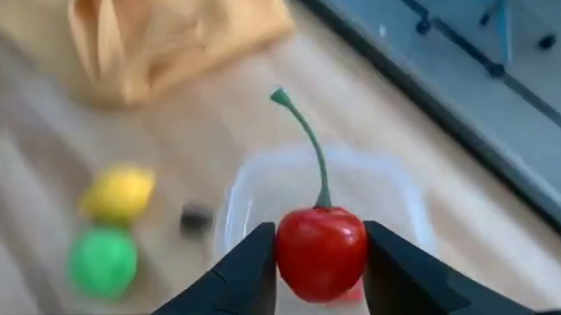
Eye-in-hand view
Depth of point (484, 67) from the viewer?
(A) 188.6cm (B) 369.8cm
A
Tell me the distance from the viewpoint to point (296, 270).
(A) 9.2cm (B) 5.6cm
A
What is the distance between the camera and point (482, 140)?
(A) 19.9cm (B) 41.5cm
B
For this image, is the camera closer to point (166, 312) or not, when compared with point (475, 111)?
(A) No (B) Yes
B
